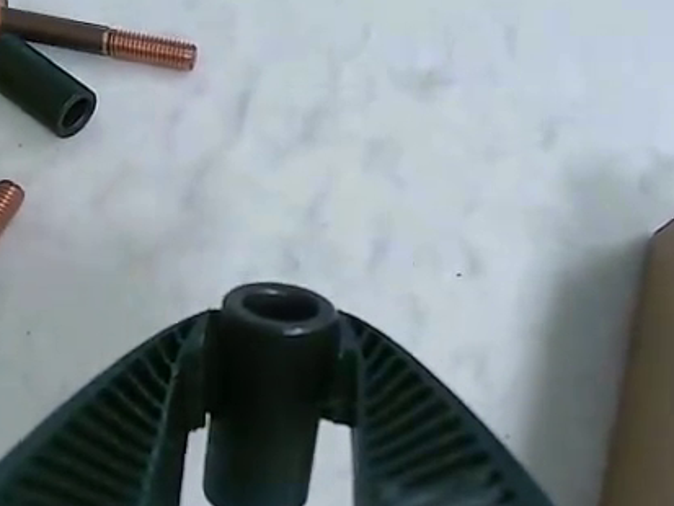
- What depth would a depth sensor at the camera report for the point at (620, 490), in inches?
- The point at (620, 490) sits about 8.0 in away.
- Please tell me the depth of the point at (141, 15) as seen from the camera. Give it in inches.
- Approximately 9.9 in.
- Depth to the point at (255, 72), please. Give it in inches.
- About 9.8 in from the camera.
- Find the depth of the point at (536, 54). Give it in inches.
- It's about 10.4 in away.
